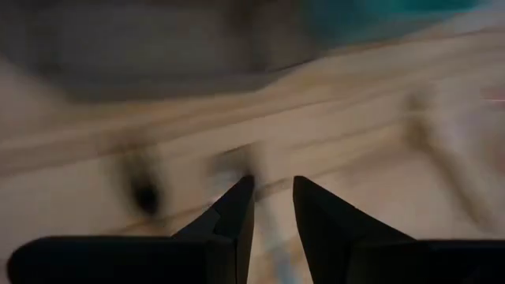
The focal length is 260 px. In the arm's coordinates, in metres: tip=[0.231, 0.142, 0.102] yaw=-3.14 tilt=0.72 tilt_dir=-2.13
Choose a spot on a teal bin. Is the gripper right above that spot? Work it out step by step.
Teal bin: pixel (346, 22)
Going straight down, the gripper lands at: (208, 198)
Offset right in the image ≈ 0.098 m
Offset up in the image ≈ 0.151 m
Image right, in the arm's axes = (cos(yaw), sin(yaw)) = (cos(-3.14), sin(-3.14)) = (-1.000, -0.002)
Image up, in the arm's axes = (-sin(yaw), cos(yaw)) = (0.002, -1.000)
Move = offset right · image right + offset up · image up = 0.098 · (-1.000, -0.002) + 0.151 · (0.002, -1.000) = (-0.098, -0.151) m
New position = tip + move = (0.231, 0.142) + (-0.098, -0.151) = (0.133, -0.009) m
Length of the move = √((-0.098)² + (-0.151)²) = 0.180 m
Lined up (within 0.02 m)? 0.180 ≥ 0.02, so no
